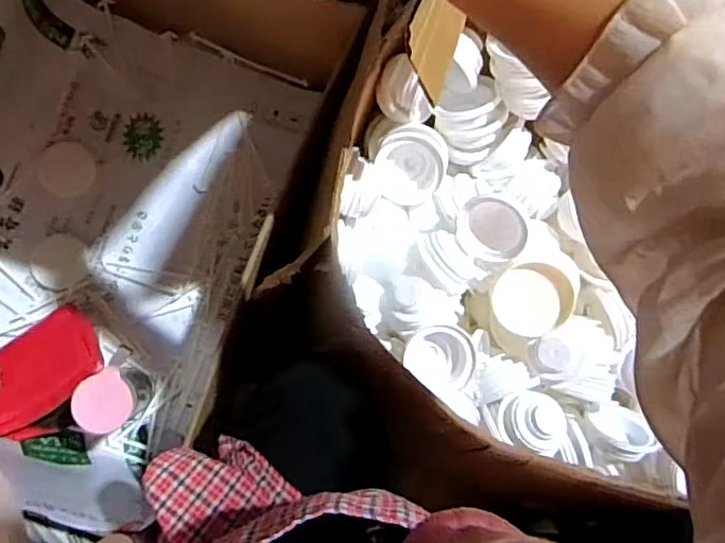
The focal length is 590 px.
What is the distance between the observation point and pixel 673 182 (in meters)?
0.25

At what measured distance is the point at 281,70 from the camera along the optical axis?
36.57 inches

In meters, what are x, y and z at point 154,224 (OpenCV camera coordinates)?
(-0.313, -0.071, 0.865)

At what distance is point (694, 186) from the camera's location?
0.24 m

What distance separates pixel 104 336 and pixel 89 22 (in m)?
0.47

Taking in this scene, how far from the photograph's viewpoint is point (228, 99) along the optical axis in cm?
91.5

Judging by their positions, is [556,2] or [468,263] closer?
[556,2]

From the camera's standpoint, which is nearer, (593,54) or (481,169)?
(593,54)

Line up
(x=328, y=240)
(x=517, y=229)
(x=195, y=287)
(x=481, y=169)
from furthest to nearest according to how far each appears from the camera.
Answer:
(x=195, y=287) > (x=481, y=169) > (x=517, y=229) > (x=328, y=240)

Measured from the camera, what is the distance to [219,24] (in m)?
0.90

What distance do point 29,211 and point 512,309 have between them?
0.68 metres

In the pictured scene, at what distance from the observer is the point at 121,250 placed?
0.85m

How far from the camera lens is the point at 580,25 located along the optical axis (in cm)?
24.8

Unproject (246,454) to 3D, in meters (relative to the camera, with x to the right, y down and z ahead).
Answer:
(-0.097, 0.152, 0.482)

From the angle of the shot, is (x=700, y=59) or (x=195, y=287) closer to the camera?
(x=700, y=59)

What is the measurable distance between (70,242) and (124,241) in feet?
0.25

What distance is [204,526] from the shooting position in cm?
45.7

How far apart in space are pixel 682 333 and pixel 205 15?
848 millimetres

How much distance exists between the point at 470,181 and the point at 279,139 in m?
0.37

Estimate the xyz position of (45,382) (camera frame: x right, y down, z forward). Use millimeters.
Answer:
(-416, 145, 740)

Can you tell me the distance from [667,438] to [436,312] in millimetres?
359

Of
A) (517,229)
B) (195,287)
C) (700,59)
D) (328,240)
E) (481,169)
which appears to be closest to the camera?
(700,59)

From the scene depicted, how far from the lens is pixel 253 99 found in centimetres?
92.1
